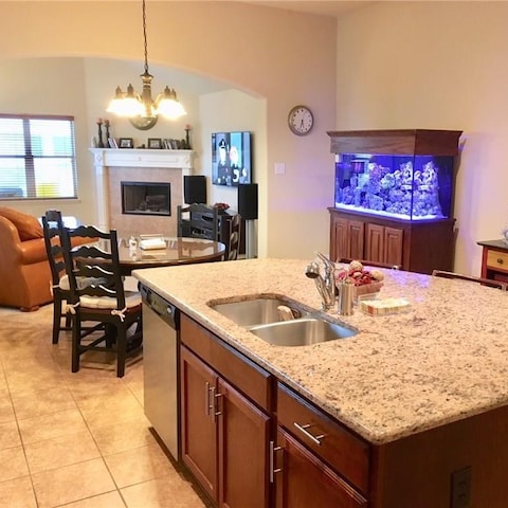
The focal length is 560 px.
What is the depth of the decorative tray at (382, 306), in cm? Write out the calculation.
Edges: (360, 306), (410, 306)
Physical span ≈ 20.3 cm
Span in the image = 410 - 360 = 50 px
Depth = focal length × physical span / span in the image = 560 × 20.3 / 50 = 227.4 cm
